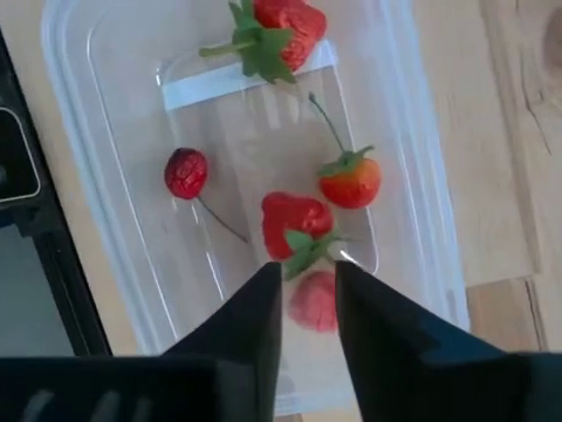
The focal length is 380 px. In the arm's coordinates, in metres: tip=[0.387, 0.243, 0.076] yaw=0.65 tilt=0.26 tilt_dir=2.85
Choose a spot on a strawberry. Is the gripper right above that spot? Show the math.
Strawberry: at (296, 223)
Going straight down, the gripper lands at: (322, 234)
Offset right in the picture ≈ -0.011 m
Offset up in the picture ≈ 0.006 m
Picture right, in the arm's axes = (cos(yaw), sin(yaw)) = (cos(0.65), sin(0.65)) = (0.796, 0.605)
Picture up, in the arm's axes = (-sin(yaw), cos(yaw)) = (-0.605, 0.796)
Move = offset right * picture right + offset up * picture up = -0.011 * (0.796, 0.605) + 0.006 * (-0.605, 0.796) = (-0.012, -0.002) m
New position = tip + move = (0.387, 0.243) + (-0.012, -0.002) = (0.375, 0.241) m
Distance to move = sqrt((-0.012)^2 + (-0.002)^2) = 0.012 m
Lined up (within 0.02 m)? 0.012 < 0.02, so yes
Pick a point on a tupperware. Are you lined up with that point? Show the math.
Tupperware: at (70, 70)
Going straight down, the gripper lands at: (322, 234)
Offset right in the picture ≈ -0.128 m
Offset up in the picture ≈ 0.077 m
Picture right, in the arm's axes = (cos(yaw), sin(yaw)) = (cos(0.65), sin(0.65)) = (0.796, 0.605)
Picture up, in the arm's axes = (-sin(yaw), cos(yaw)) = (-0.605, 0.796)
Move = offset right * picture right + offset up * picture up = -0.128 * (0.796, 0.605) + 0.077 * (-0.605, 0.796) = (-0.148, -0.016) m
New position = tip + move = (0.387, 0.243) + (-0.148, -0.016) = (0.239, 0.227) m
Distance to move = sqrt((-0.148)^2 + (-0.016)^2) = 0.149 m
Lined up (within 0.02 m)? 0.149 >= 0.02, so no
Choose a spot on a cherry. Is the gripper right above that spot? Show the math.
Cherry: at (187, 172)
Going straight down, the gripper lands at: (322, 234)
Offset right in the picture ≈ -0.062 m
Offset up in the picture ≈ 0.027 m
Picture right, in the arm's axes = (cos(yaw), sin(yaw)) = (cos(0.65), sin(0.65)) = (0.796, 0.605)
Picture up, in the arm's axes = (-sin(yaw), cos(yaw)) = (-0.605, 0.796)
Move = offset right * picture right + offset up * picture up = -0.062 * (0.796, 0.605) + 0.027 * (-0.605, 0.796) = (-0.066, -0.016) m
New position = tip + move = (0.387, 0.243) + (-0.066, -0.016) = (0.321, 0.227) m
Distance to move = sqrt((-0.066)^2 + (-0.016)^2) = 0.068 m
Lined up (within 0.02 m)? 0.068 >= 0.02, so no
